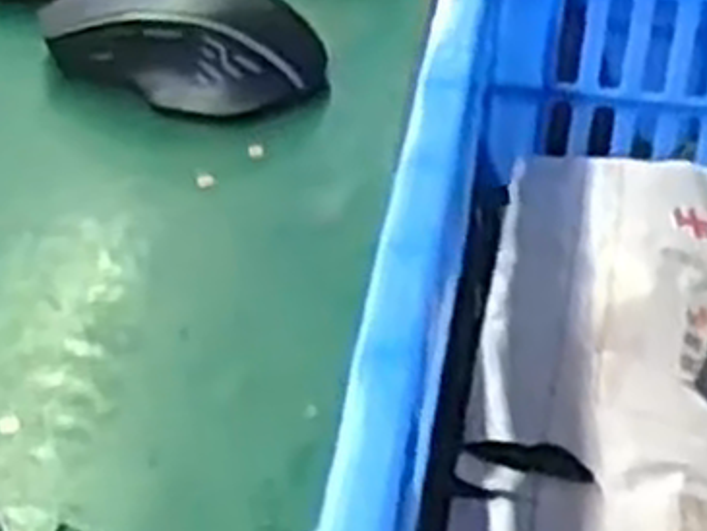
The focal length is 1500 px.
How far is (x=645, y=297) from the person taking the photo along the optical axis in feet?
1.951

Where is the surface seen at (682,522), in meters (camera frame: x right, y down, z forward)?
(0.113, 0.088, 0.535)

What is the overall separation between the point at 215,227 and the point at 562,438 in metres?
0.146

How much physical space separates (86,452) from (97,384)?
29 millimetres

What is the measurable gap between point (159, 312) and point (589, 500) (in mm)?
165

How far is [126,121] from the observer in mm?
587

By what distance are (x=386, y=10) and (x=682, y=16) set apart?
12.6 cm

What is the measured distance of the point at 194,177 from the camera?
1.846 feet

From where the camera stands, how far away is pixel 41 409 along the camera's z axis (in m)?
0.470

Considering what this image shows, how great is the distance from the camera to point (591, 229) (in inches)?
24.29

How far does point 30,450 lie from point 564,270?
0.237m

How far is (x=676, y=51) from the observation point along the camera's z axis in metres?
0.657

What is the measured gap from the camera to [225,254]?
20.93 inches

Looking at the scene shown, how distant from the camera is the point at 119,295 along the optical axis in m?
0.510

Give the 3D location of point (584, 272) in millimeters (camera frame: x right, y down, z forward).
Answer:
(90, 2, 599)

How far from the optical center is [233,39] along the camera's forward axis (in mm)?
591

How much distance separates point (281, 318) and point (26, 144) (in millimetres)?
135

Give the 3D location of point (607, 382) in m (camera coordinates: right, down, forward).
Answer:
(0.093, 0.043, 0.568)
